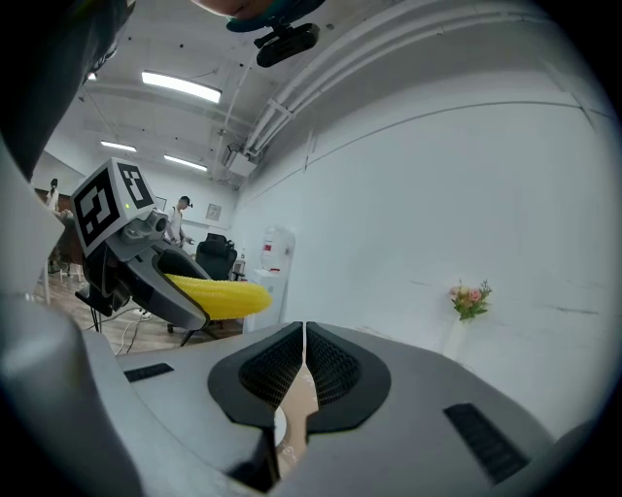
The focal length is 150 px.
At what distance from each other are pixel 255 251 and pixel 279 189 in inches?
45.93

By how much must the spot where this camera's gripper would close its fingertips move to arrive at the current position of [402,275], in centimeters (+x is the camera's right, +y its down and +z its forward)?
(49.3, 8.8, 57.3)

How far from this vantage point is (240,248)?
3477mm

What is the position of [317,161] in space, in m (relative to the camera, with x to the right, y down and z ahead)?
(0.089, -0.984, 1.511)

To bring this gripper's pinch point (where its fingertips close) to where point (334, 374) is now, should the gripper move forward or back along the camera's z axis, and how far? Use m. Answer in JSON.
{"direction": "back", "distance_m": 0.034}

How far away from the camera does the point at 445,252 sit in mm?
532

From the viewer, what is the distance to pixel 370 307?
0.782 m

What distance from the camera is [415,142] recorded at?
0.684 metres

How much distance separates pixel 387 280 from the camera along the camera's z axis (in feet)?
2.432

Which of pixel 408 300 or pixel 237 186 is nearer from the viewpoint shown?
pixel 408 300

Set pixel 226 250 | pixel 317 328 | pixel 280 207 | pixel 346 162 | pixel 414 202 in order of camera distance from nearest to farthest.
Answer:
pixel 317 328
pixel 414 202
pixel 346 162
pixel 226 250
pixel 280 207

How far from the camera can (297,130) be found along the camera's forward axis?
84.48 inches

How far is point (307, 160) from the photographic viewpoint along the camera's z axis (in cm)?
167.7

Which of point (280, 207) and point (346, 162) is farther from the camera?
point (280, 207)

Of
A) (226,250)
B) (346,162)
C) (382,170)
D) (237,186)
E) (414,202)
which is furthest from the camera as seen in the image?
(237,186)

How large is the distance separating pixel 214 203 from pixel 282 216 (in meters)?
4.282

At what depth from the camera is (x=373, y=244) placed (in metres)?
0.851

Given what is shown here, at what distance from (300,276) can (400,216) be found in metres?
0.985

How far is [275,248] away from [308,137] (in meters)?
1.625

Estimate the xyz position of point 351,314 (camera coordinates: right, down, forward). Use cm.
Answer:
(26.9, 42.4, 87.3)

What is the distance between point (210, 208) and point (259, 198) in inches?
115.89

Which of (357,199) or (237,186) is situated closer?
(357,199)

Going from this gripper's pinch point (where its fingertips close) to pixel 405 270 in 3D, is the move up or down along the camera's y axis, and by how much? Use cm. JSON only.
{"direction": "down", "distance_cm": 6.2}

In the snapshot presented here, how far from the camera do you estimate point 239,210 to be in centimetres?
427.5

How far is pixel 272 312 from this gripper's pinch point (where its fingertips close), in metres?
1.550

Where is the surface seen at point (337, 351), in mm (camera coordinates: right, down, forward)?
(16, 60, 74)

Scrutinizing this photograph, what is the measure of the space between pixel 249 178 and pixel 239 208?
1.033 metres
